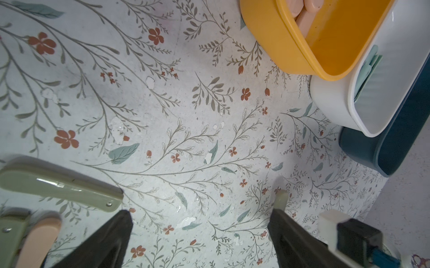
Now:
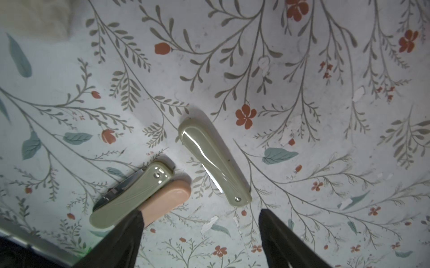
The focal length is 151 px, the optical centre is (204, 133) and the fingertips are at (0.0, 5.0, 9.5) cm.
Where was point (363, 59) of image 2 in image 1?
[132, 59]
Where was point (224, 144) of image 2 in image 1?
[65, 168]
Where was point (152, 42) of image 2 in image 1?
out of view
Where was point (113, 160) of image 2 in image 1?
out of view
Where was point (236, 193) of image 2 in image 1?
[103, 200]
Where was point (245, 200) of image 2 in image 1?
[116, 202]
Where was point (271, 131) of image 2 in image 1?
[101, 139]
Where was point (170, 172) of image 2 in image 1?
[21, 219]
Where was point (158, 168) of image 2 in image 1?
[5, 222]
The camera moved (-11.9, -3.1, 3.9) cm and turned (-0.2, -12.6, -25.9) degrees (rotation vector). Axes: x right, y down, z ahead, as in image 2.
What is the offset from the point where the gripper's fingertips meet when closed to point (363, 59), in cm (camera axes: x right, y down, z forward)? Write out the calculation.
Same point in image 1: (132, 59)
Lens distortion: small
Corrected for the turn = (132, 59) rotated by (0.2, 12.6, 25.9) degrees = (205, 46)
Parallax in x = 205 - 363 = -158 px
Pixels from centre = 205 - 204 = 1 px
Depth = (focal length × move right - pixels from centre × move ahead) / parallax = (151 × (-11.9) - 1 × 3.9) / (-158) = (-1796.9 - 3.9) / (-158) = -1800.8 / (-158) = 11.4 cm
Right of the camera ≈ 12.1 cm
Down from the camera ≈ -5.3 cm
Offset = (right, down, depth) - fingertips = (12.1, -5.3, 11.4) - (0.0, 5.0, 9.5) = (12.1, -10.3, 1.9) cm
Between the fingers? no
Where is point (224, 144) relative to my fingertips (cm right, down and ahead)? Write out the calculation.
Same point in image 1: (65, 168)
Lens distortion: small
Corrected for the turn = (65, 168) rotated by (0.2, 12.6, 25.9) degrees = (115, 114)
Parallax in x = 115 - 224 = -109 px
Pixels from centre = 115 - 204 = -89 px
Depth = (focal length × move right - pixels from centre × move ahead) / parallax = (151 × (-11.9) - (-89) × 3.9) / (-109) = (-1796.9 - (-347.1)) / (-109) = -1449.8 / (-109) = 13.3 cm
Right of the camera = (x - centre x) × depth / focal length = (224 - 204) × 13.3 / 151 = 1.8 cm
Down from the camera = (y - centre y) × depth / focal length = (144 - 133) × 13.3 / 151 = 1.0 cm
Offset = (right, down, depth) - fingertips = (1.8, 1.0, 13.3) - (0.0, 5.0, 9.5) = (1.8, -4.0, 3.8) cm
Between the fingers? no
